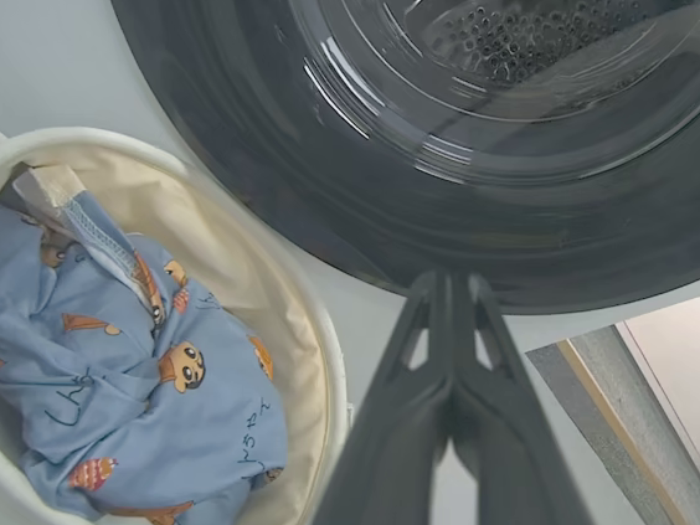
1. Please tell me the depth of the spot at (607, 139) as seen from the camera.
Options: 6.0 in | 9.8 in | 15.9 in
15.9 in
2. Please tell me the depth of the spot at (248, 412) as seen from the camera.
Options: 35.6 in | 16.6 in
16.6 in
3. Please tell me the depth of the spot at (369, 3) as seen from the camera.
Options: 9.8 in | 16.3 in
16.3 in
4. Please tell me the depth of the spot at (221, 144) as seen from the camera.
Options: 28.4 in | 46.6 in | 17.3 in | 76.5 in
17.3 in
